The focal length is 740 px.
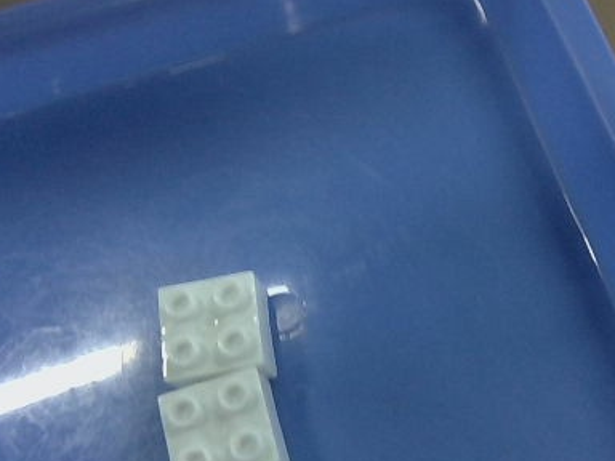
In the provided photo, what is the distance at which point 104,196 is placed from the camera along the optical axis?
291 millimetres

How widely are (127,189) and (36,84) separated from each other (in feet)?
0.191

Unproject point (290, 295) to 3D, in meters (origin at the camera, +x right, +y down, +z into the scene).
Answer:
(-0.006, 0.023, 0.262)

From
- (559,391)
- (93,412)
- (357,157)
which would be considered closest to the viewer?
(559,391)

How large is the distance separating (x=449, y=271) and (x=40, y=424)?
0.485 feet

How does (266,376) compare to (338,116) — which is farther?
(338,116)

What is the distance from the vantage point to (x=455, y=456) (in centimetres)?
22.9

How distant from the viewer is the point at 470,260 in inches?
10.07

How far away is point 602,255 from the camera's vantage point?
0.245m

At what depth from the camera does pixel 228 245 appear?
0.274 meters

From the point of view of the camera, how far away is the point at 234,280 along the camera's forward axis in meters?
0.244

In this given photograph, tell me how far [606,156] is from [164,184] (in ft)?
0.522

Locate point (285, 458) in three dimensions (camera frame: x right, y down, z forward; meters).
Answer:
(-0.007, 0.071, 0.230)

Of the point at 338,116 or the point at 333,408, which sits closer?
the point at 333,408

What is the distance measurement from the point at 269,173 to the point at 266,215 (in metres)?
0.017

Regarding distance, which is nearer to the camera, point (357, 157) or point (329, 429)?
point (329, 429)

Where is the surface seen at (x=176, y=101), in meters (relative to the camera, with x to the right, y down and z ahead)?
(-0.050, -0.050, 0.304)

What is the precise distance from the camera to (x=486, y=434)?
23.0cm

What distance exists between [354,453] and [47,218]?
0.478ft

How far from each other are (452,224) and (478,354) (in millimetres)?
49

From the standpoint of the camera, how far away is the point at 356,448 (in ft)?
0.773

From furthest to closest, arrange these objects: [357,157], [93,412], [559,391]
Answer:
[357,157] > [93,412] > [559,391]

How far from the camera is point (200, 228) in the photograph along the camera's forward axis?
27.9 centimetres
